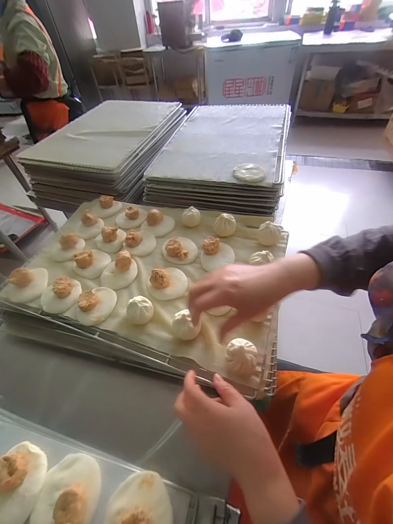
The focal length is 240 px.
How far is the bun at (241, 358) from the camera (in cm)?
37.0
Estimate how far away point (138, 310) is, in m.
0.429
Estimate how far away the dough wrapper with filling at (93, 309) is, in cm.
47.8
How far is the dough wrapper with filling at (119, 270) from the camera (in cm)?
52.6
